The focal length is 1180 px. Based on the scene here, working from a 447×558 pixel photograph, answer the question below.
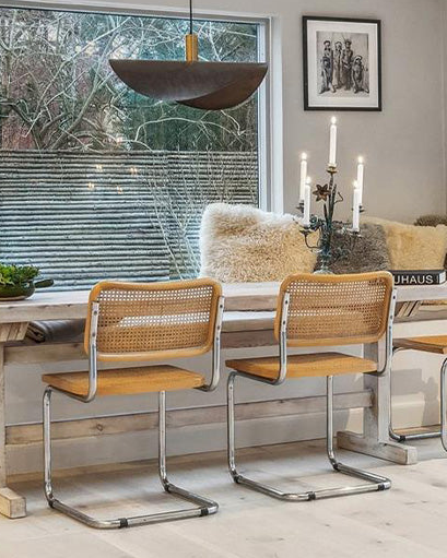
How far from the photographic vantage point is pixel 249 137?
20.0 feet

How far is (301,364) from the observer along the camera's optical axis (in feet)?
15.2

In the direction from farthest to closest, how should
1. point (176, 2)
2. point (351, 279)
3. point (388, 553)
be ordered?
point (176, 2)
point (351, 279)
point (388, 553)

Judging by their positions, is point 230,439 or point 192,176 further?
point 192,176

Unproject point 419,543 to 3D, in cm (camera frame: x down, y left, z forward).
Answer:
(84, -62, 389)

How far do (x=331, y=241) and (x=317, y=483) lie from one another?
1084 millimetres

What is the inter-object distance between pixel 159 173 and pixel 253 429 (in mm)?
1372

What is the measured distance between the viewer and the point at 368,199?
6.31 meters

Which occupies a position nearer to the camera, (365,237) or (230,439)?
(230,439)

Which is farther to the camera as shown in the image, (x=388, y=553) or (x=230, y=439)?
(x=230, y=439)

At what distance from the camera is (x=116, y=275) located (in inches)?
226

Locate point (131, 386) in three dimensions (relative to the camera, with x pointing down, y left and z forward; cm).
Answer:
(37, 32, 417)

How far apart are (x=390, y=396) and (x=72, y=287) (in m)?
1.56

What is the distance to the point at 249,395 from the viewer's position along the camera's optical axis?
5.34 m

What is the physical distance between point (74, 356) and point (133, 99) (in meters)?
1.70

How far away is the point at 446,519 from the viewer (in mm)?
4185

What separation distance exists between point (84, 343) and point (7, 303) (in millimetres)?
311

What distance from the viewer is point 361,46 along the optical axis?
6230 millimetres

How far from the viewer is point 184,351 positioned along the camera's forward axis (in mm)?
4205

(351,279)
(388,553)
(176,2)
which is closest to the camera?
(388,553)

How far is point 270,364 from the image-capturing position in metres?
4.65

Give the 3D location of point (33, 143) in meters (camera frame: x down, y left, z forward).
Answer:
(-0.64, 0.89, 5.51)

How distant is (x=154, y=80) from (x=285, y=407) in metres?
1.57
